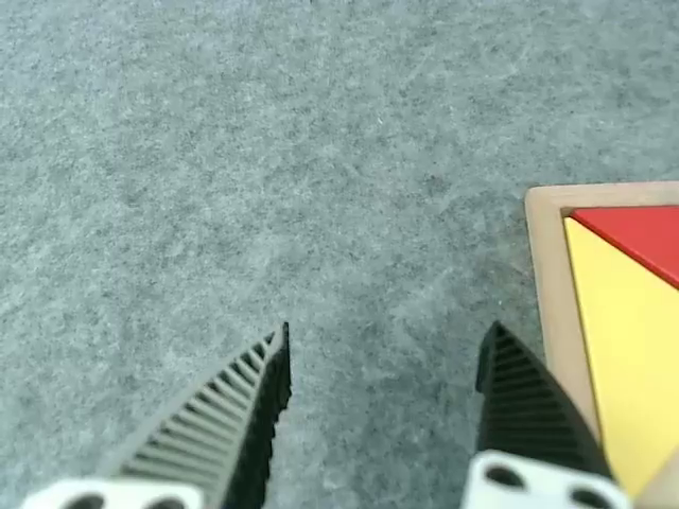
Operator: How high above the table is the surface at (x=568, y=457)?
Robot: 78 mm
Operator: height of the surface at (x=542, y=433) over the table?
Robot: 75 mm
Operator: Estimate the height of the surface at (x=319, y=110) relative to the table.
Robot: 0 mm
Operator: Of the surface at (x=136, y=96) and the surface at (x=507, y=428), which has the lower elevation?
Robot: The surface at (x=136, y=96)
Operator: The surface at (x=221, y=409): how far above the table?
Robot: 76 mm
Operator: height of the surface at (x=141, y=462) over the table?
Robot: 88 mm
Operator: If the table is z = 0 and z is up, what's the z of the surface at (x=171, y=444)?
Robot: 84 mm
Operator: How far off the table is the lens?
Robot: 168 mm
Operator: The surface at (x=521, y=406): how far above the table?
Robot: 70 mm
